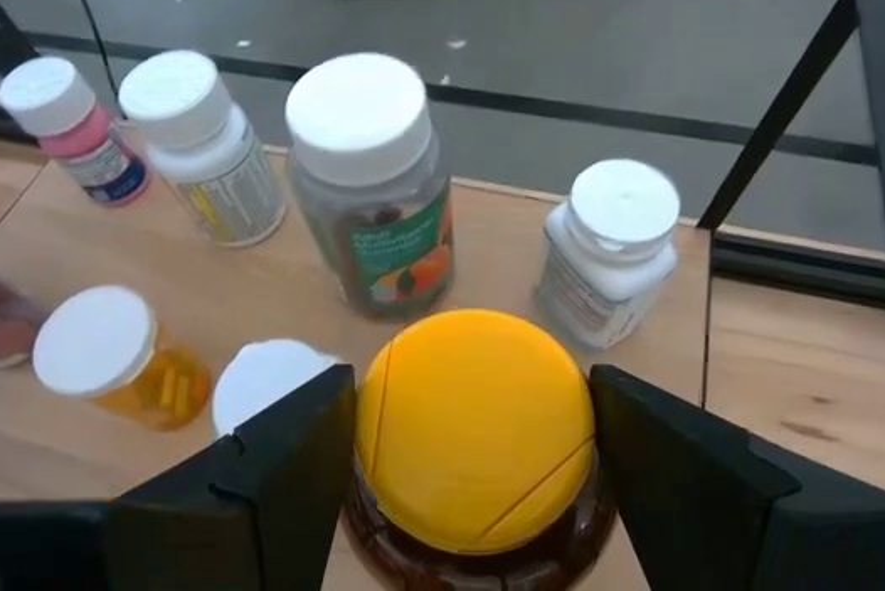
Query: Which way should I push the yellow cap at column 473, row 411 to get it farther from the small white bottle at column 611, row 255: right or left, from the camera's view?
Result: left
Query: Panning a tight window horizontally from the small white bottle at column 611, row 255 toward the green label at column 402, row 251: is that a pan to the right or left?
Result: left
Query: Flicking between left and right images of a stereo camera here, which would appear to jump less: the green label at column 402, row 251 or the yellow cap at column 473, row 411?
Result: the green label
